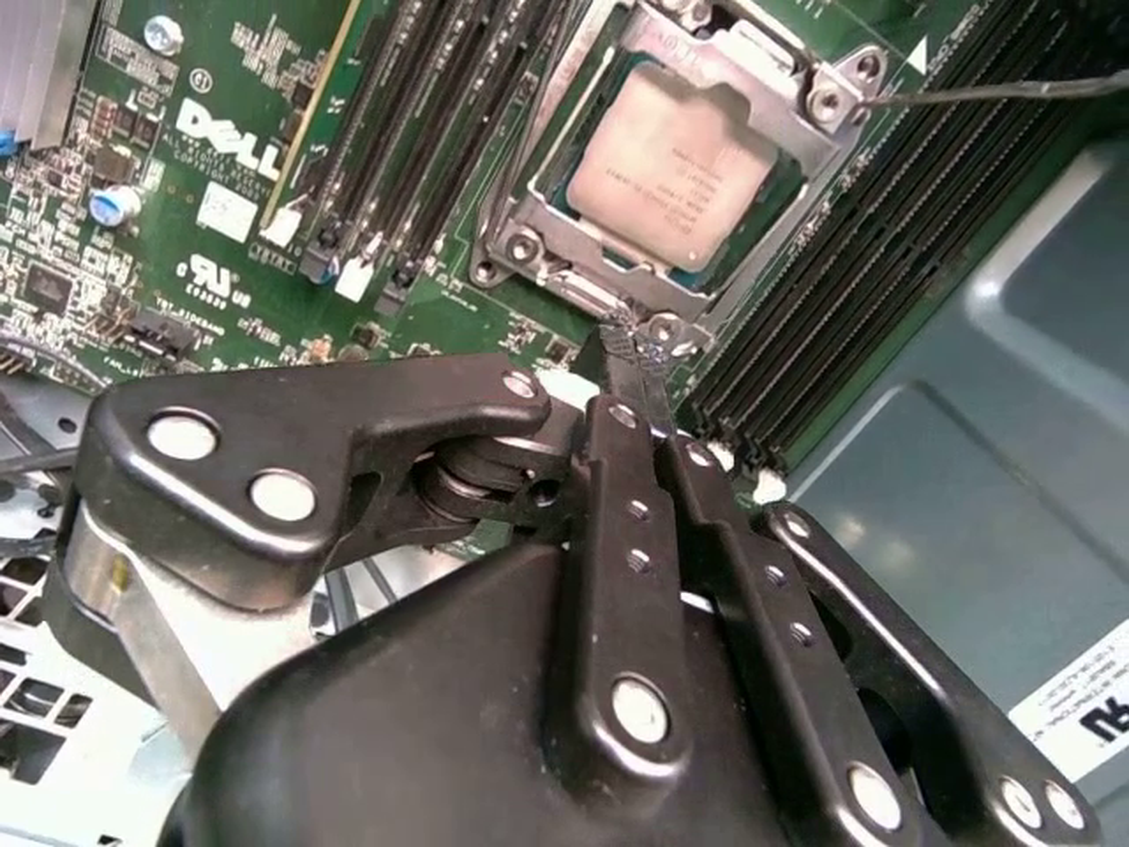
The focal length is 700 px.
What's the cpu's width? Report lengths in centimeters. Leave out the unit.
4.3

Say the depth of the cpu. Report lengths in centimeters. Leave out the unit.
17.4

Checking: how far is the cpu at (680,163) from the thin metal lever at (988,92)? Report lengths in centimeters. Leave out the unit.
6.6

